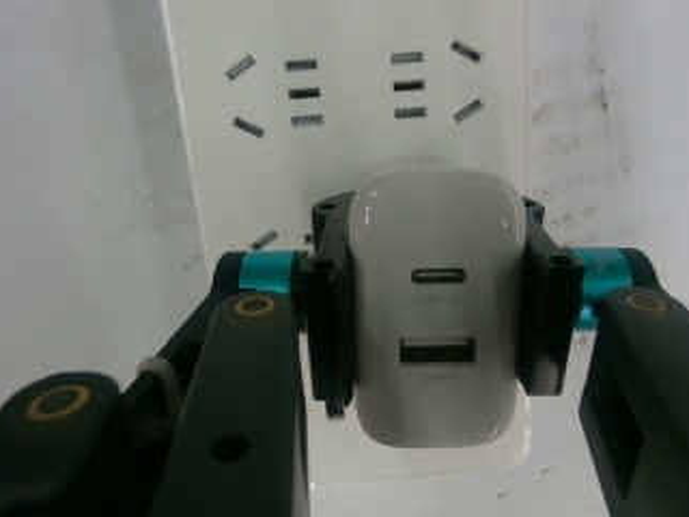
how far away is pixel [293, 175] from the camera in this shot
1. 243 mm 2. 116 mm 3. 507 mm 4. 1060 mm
2.
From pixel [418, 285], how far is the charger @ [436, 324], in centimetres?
0.9 cm
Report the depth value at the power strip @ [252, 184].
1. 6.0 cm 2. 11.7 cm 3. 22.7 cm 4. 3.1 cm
2.
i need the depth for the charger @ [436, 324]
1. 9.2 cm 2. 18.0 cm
1.
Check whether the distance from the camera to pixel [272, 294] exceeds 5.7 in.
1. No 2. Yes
1.
